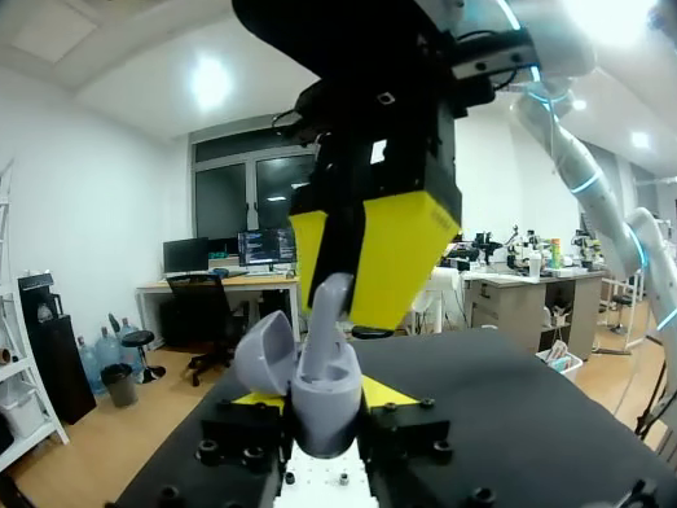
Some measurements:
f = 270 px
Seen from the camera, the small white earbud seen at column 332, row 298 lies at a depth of 0.08 m.
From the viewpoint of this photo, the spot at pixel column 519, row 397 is 0.33 m away.
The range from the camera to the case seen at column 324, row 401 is 0.07 m.
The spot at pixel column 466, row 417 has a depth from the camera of 0.31 m.
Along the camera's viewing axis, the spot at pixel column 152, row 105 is 1.85 m out.
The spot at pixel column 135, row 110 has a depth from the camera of 1.80 m.
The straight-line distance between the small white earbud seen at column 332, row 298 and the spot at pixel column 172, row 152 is 3.63 m.
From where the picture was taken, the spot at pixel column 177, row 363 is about 2.03 m away.
